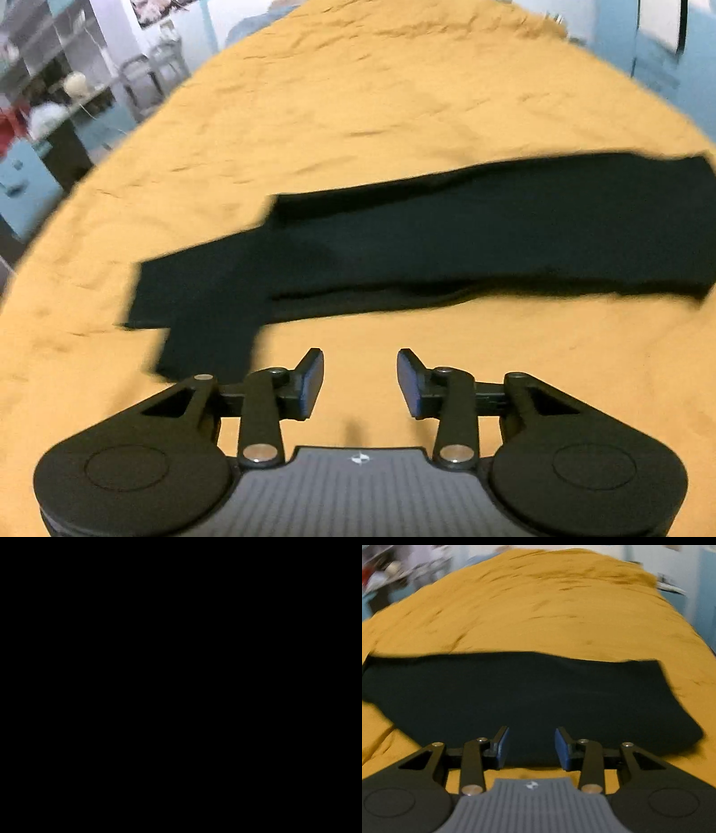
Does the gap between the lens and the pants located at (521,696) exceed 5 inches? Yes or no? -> yes
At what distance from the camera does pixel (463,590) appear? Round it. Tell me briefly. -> It's about 40 inches away.
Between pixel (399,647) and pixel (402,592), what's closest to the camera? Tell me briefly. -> Pixel (399,647) is nearer the lens.
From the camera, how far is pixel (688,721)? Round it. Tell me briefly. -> Approximately 9 inches.
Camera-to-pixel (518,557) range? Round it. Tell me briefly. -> It's roughly 50 inches from the lens.
